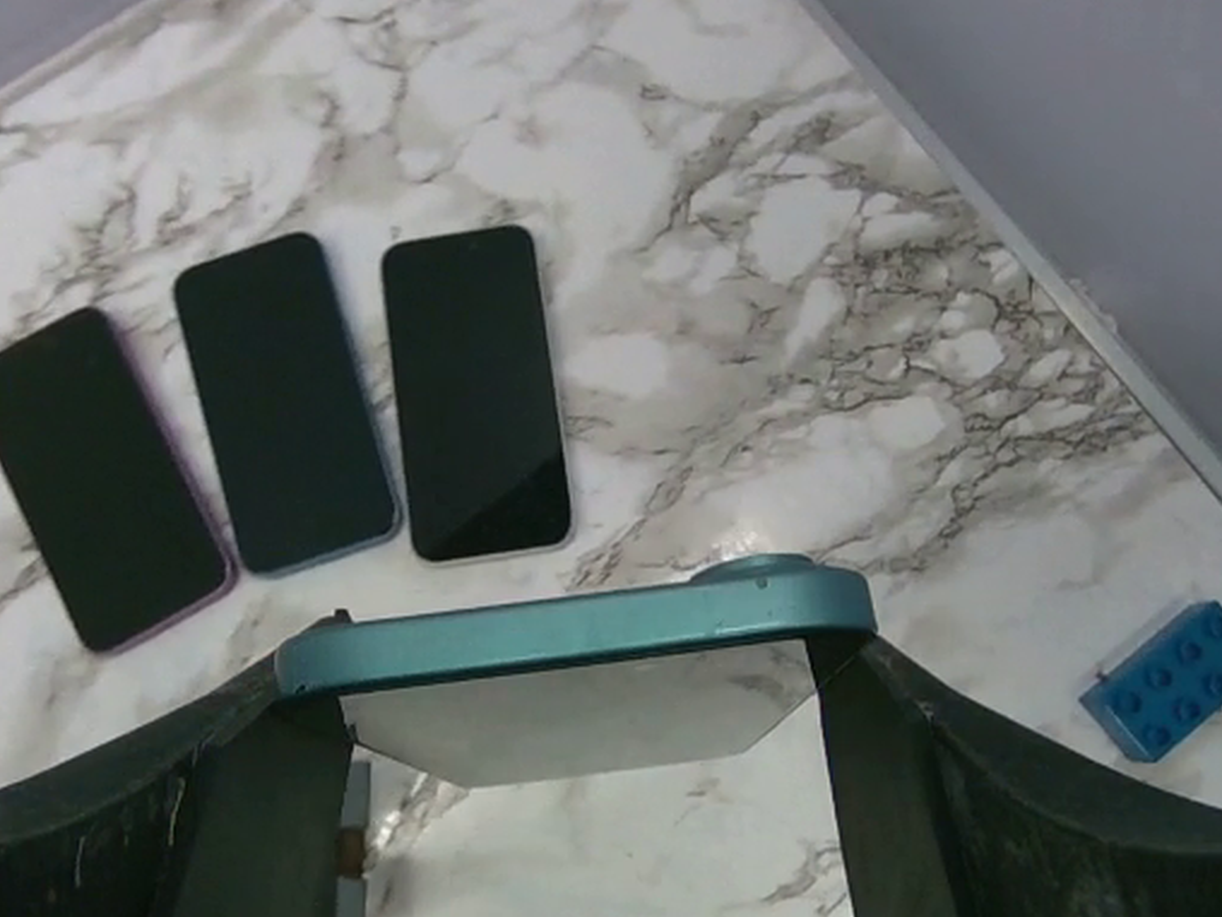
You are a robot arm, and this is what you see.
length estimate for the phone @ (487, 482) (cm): 14.4
